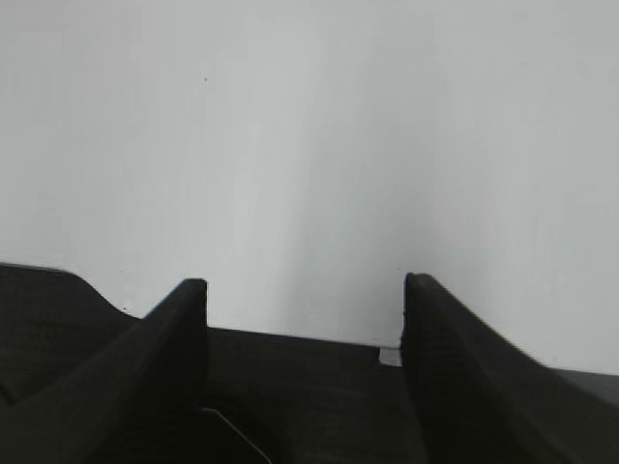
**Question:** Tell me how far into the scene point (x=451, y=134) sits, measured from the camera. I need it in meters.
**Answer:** around 0.336 m

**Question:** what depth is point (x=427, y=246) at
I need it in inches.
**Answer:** around 12.3 in

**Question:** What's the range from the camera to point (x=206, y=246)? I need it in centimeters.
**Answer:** around 31.2 cm

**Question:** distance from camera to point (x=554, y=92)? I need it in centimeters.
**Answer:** around 34.6 cm

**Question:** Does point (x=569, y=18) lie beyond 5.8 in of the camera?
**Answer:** yes

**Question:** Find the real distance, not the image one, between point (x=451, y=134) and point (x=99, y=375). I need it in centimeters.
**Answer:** around 30.3 cm

